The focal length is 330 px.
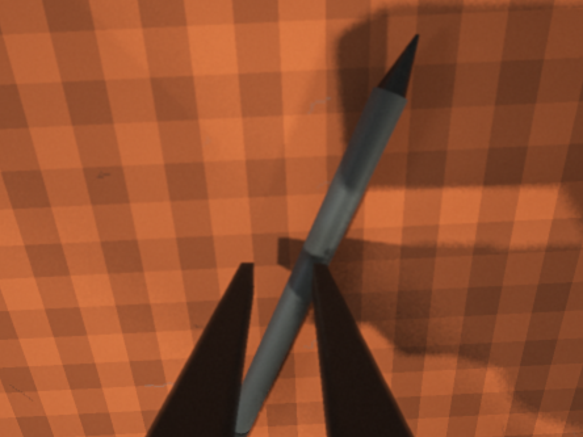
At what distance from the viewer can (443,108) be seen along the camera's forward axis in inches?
3.34

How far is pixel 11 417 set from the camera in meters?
0.120

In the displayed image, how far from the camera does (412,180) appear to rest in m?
0.092

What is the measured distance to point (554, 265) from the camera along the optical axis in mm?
104

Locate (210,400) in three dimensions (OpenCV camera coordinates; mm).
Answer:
(-11, 24, 45)

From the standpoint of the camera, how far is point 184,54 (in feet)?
0.254

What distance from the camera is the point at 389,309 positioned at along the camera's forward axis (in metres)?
0.108

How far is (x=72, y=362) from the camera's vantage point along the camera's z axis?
4.40 inches

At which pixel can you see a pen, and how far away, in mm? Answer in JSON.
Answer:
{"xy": [326, 234], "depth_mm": 88}

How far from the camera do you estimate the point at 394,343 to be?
113mm

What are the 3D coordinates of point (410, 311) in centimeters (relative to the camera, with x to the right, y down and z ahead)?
(3.7, 2.9, 10.9)
